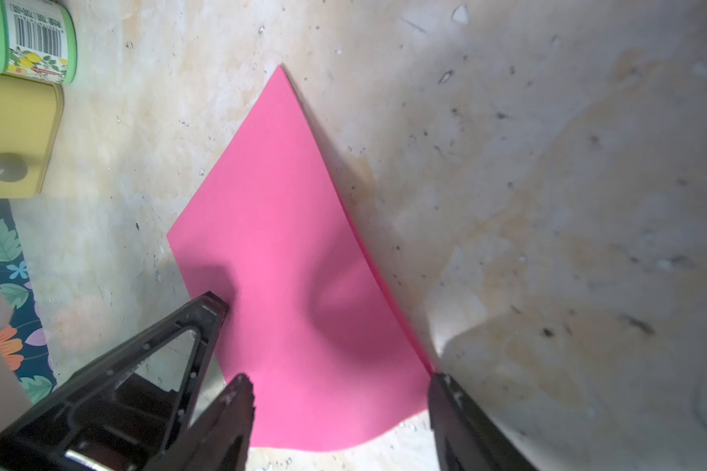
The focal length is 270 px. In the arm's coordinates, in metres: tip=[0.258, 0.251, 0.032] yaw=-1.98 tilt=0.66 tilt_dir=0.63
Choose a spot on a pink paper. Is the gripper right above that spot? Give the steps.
Pink paper: at (263, 239)
Where the gripper would land: (367, 354)
Error right in the picture: about -0.060 m
Error up in the picture: about 0.040 m
Picture right, in the arm's axes = (cos(yaw), sin(yaw)) = (cos(-1.98), sin(-1.98)) = (-0.398, -0.917)
Picture up, in the arm's axes = (-sin(yaw), cos(yaw)) = (0.917, -0.398)
Move = error right * picture right + error up * picture up = -0.060 * (-0.398, -0.917) + 0.040 * (0.917, -0.398) = (0.061, 0.039) m
New position = tip + move = (0.258, 0.251) + (0.061, 0.039) = (0.319, 0.290) m
Length of the move = sqrt(0.061^2 + 0.039^2) = 0.072 m
Lined up (within 0.02 m)? 0.072 >= 0.02, so no
